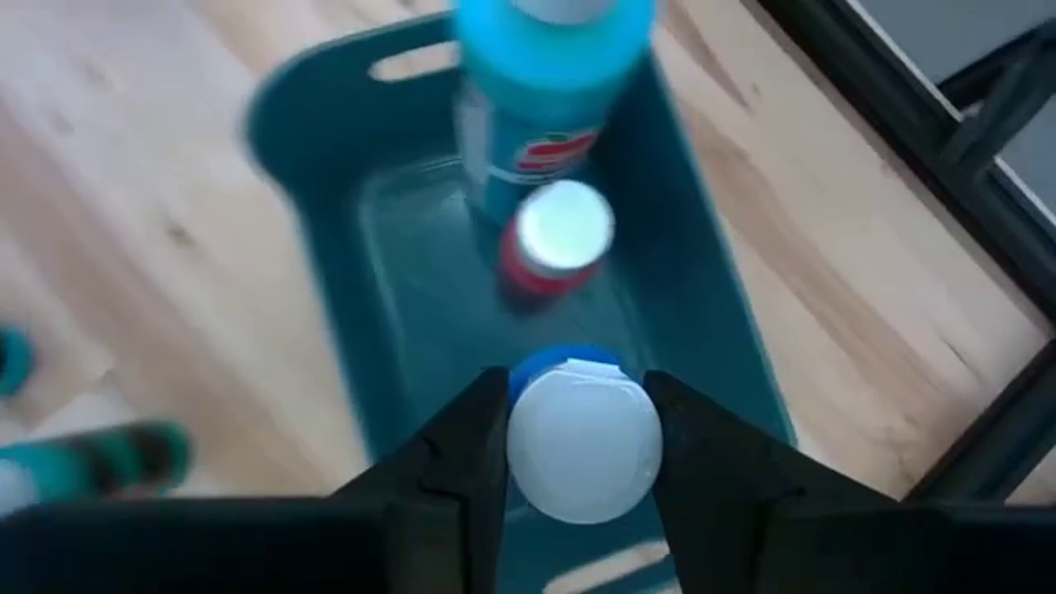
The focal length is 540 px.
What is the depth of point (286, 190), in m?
0.194
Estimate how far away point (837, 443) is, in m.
0.262
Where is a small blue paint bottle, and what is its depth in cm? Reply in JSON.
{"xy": [581, 444], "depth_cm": 8.5}
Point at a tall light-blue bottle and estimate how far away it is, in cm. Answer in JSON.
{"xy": [545, 83], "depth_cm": 12.2}
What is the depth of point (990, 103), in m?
0.261
